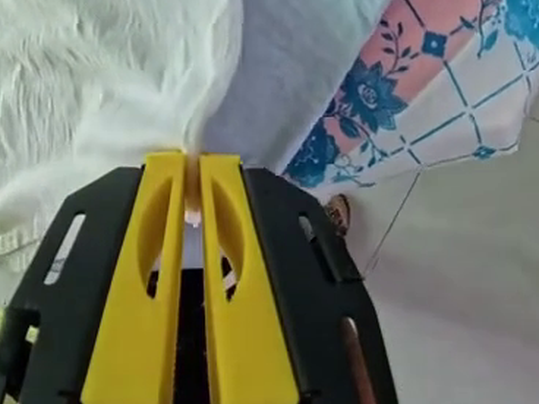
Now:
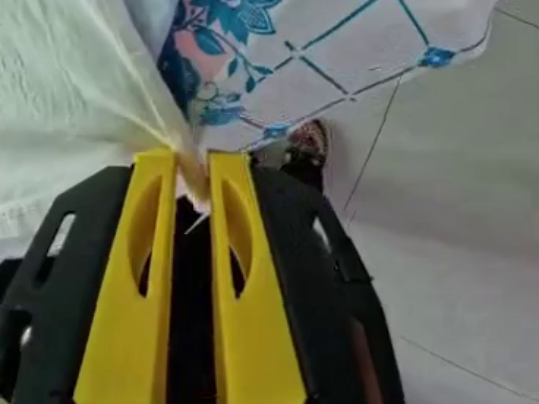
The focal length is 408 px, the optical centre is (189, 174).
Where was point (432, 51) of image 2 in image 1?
[482, 148]
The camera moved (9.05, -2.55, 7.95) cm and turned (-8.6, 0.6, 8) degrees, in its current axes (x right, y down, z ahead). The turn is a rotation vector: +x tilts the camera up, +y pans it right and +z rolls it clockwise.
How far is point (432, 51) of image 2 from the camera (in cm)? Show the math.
In image 1: (482, 148)
Lens distortion: too large to triangulate
Estimated depth ~ 16.7 cm
